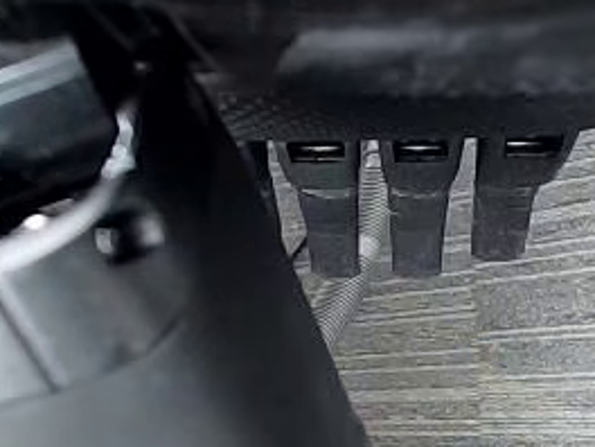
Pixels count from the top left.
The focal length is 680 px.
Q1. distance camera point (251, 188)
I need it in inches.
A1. 2.3 in

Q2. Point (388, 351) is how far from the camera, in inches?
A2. 27.5 in

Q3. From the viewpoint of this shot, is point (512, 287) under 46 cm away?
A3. no

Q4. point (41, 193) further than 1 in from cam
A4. yes

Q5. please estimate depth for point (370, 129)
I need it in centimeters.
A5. 9.2 cm

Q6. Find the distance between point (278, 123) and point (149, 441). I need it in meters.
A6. 0.050 m

